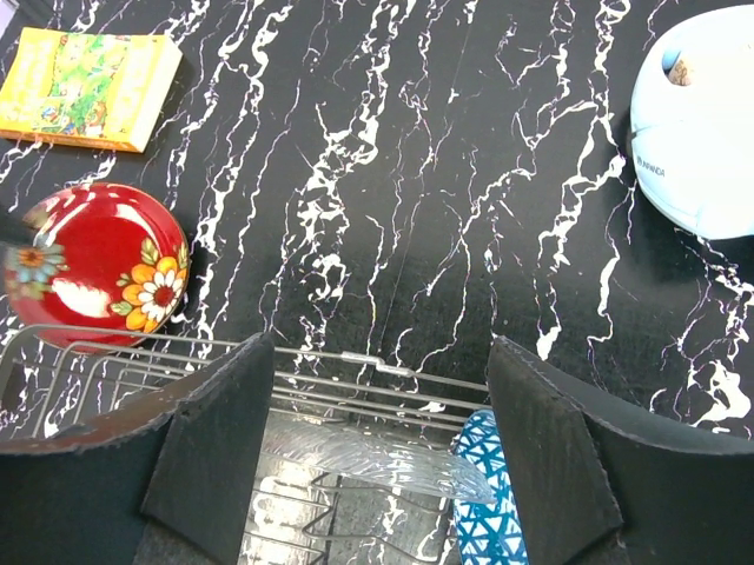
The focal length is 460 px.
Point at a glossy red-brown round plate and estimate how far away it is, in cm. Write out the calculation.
Pixel: (108, 270)
Edges: (8, 249), (188, 262)
Apparent size = sqrt((188 - 8)^2 + (262 - 249)^2) = 180 px
Physical size ≈ 15.4 cm
Depth = focal length * physical size / apparent size = 460 * 15.4 / 180 = 39.4 cm
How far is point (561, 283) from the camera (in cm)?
36.5
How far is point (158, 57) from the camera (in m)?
0.489
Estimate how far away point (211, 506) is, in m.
0.097
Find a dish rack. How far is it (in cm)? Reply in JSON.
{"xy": [312, 517], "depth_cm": 35.0}
